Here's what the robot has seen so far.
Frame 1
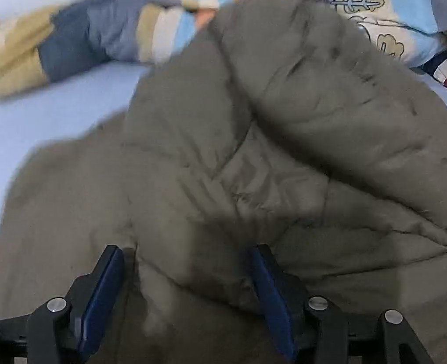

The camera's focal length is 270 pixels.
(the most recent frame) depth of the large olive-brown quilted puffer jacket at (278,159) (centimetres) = 13
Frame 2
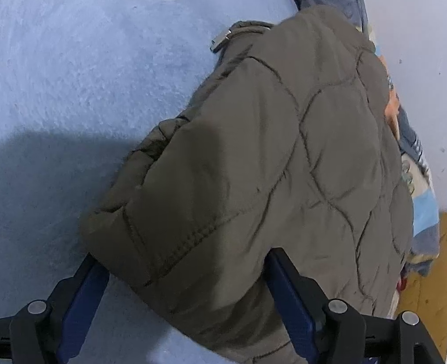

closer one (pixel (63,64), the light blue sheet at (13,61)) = light blue sheet at (13,61)
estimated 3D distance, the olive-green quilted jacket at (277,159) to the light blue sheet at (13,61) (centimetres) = 13
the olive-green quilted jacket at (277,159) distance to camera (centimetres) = 12
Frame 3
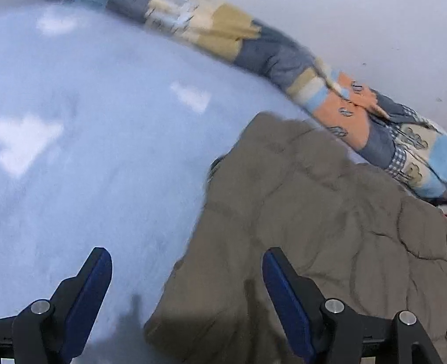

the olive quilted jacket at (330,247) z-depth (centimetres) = 21
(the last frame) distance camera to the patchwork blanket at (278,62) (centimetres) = 67
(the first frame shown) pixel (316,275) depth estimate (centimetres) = 11
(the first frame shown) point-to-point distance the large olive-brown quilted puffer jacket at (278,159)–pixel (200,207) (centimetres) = 5
